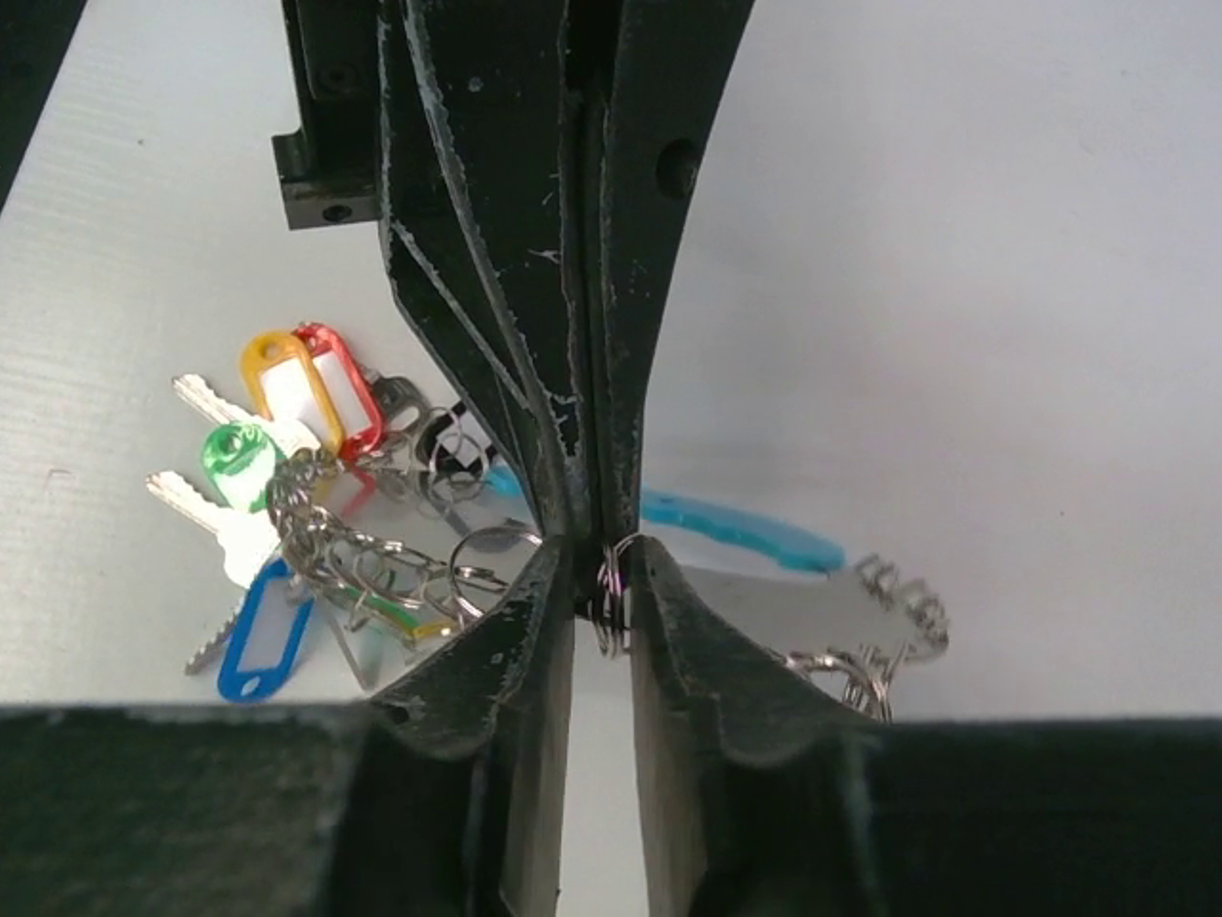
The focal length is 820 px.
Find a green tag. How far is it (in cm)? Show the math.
Location: (241, 457)
Endpoints: (224, 500), (254, 425)
Apparent size = sqrt((254 - 224)^2 + (500 - 425)^2) = 81 px
Real size: about 2.5 cm
Distance = focal length * real size / apparent size = 820 * 2.5 / 81 = 25.3 cm
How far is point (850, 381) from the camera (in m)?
0.332
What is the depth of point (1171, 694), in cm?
33.0
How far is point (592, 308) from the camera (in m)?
0.131
